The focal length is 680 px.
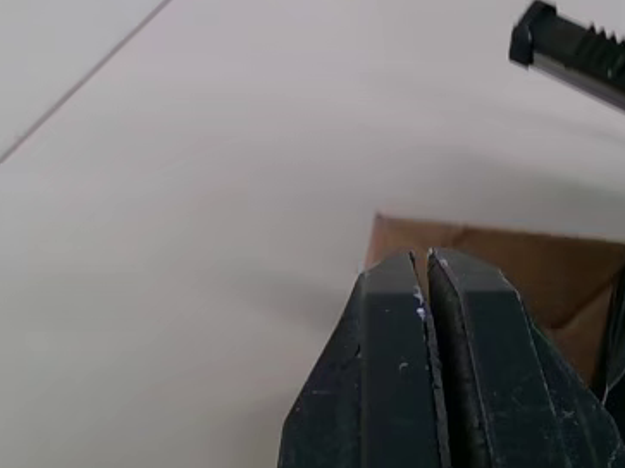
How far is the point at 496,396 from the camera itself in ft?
0.203

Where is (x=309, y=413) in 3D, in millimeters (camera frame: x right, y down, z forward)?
(0, 17, 67)

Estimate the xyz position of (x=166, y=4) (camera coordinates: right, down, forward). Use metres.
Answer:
(-0.066, -0.104, 0.308)

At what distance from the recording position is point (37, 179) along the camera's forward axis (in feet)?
0.758

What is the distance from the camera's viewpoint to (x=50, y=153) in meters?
0.240

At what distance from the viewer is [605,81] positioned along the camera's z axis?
0.432 feet

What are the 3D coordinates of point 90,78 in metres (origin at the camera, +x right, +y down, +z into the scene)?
(-0.087, -0.061, 0.270)

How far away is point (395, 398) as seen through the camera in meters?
0.063

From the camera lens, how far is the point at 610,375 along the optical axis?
9.7 centimetres

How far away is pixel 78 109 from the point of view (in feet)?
0.841

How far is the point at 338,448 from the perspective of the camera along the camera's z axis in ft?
0.204

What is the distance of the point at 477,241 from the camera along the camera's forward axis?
11.9 cm

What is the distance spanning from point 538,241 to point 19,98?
0.214 m

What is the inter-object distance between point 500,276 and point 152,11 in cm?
26.6

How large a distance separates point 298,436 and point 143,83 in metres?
0.227
